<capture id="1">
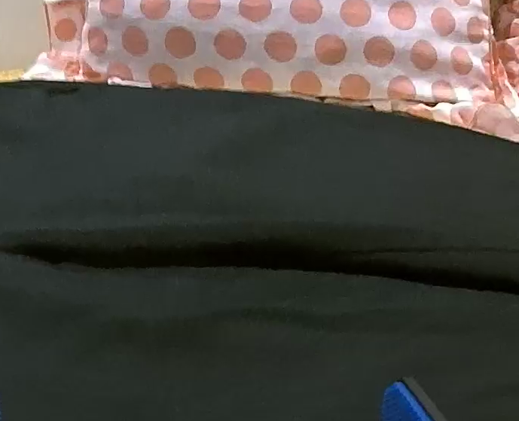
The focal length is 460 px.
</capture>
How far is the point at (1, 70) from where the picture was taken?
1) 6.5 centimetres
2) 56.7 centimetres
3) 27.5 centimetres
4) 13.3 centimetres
2)
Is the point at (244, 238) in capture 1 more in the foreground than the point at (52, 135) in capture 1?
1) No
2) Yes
2)
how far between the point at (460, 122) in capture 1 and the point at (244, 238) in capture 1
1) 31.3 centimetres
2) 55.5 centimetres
1)
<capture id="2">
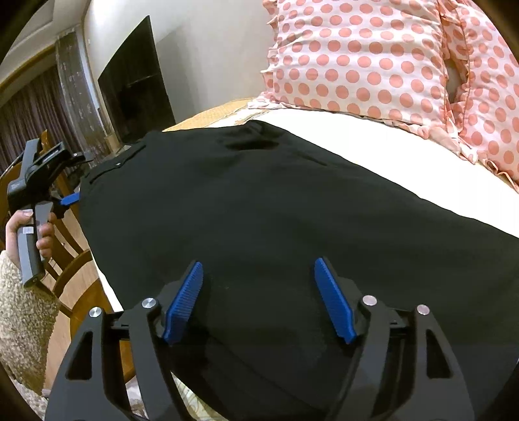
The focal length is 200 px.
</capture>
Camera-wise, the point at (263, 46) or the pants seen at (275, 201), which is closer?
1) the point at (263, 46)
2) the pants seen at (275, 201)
2)
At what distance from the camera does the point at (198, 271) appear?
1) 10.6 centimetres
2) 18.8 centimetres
1)
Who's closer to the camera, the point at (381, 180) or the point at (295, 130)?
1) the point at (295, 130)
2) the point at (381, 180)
2)
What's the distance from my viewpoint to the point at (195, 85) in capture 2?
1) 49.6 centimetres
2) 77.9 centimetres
2)
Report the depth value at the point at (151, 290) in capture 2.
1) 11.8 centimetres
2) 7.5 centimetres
1)
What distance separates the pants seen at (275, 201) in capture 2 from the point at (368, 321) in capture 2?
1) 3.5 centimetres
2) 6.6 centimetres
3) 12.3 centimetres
3)
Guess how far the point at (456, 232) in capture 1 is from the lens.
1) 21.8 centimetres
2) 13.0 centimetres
1)
